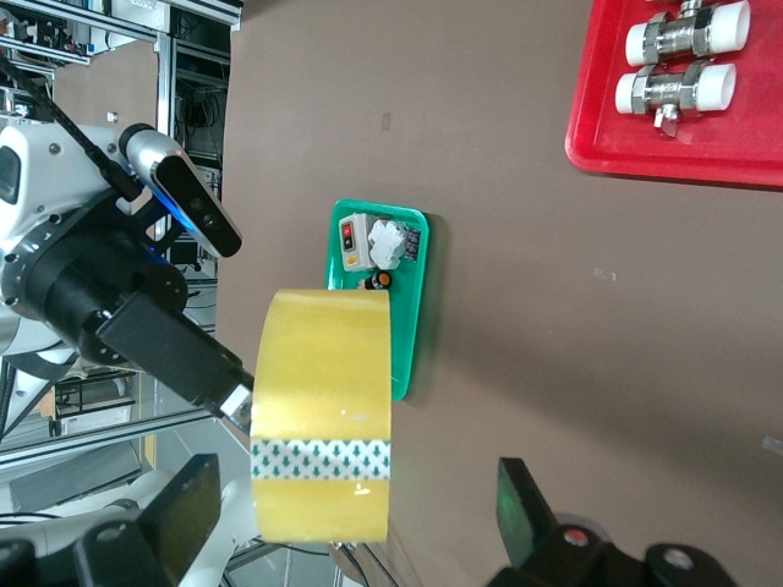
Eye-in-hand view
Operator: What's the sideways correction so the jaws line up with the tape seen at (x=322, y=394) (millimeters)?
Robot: left: 15 mm
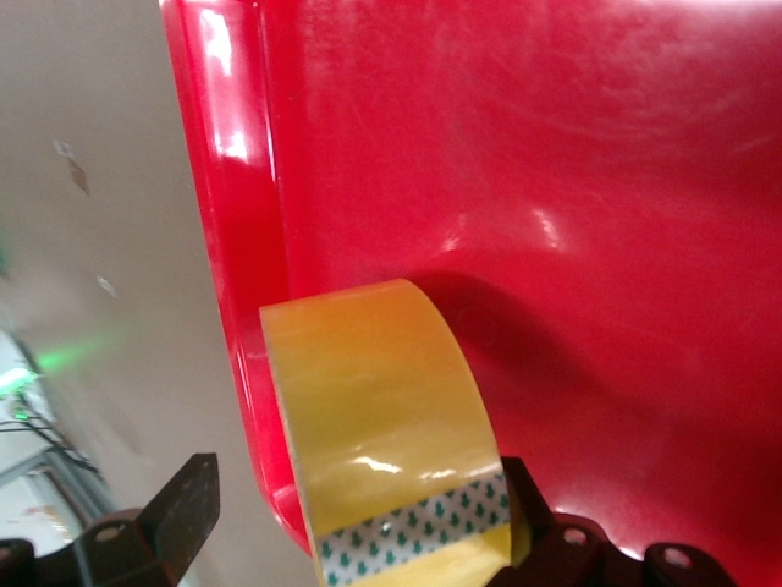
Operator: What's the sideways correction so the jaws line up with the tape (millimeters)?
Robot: right: 11 mm
